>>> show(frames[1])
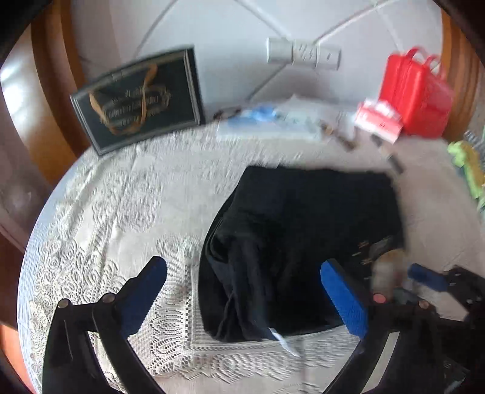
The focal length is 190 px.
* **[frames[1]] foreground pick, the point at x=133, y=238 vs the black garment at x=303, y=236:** black garment at x=303, y=236
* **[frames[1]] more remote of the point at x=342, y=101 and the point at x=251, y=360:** point at x=342, y=101
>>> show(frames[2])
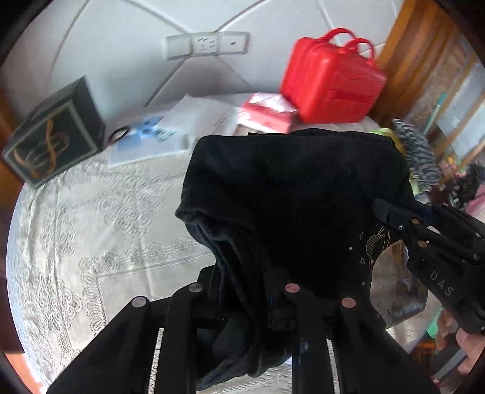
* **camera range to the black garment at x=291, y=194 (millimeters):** 136
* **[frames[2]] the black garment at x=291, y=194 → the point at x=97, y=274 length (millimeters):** 347
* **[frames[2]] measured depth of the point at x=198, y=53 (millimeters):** 432
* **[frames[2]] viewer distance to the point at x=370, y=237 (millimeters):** 132
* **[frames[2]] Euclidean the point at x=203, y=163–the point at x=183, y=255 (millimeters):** 204
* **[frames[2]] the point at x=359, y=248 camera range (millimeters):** 132
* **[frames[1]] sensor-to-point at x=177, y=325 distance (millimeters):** 152
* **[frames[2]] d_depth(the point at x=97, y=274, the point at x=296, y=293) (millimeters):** 176
